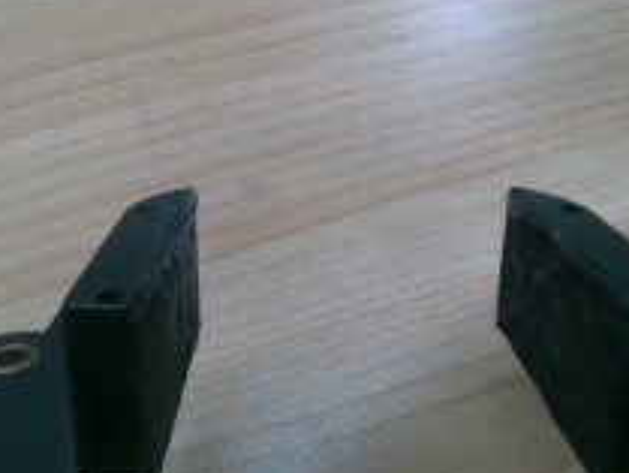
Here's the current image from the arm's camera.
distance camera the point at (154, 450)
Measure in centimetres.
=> 7.8
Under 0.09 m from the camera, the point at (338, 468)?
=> No
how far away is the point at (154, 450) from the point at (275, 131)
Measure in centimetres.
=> 10.6
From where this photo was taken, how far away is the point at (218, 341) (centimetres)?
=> 13.5
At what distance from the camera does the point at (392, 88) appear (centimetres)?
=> 17.9
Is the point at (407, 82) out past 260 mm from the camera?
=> No
